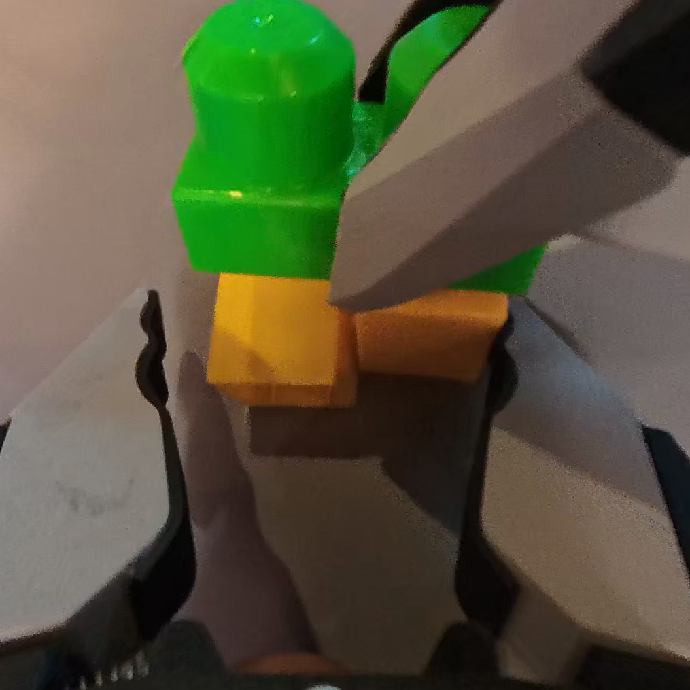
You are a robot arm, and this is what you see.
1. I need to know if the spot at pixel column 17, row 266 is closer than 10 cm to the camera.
no
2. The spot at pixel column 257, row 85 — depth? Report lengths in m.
Roughly 0.077 m from the viewpoint.
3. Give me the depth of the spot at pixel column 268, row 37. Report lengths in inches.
Looks like 3.1 in.
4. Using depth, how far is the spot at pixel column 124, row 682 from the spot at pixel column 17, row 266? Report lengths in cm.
It's about 17.7 cm.
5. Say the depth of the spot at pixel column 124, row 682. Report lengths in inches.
The depth is 2.0 in.
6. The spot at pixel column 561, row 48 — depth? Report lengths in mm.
About 48 mm from the camera.
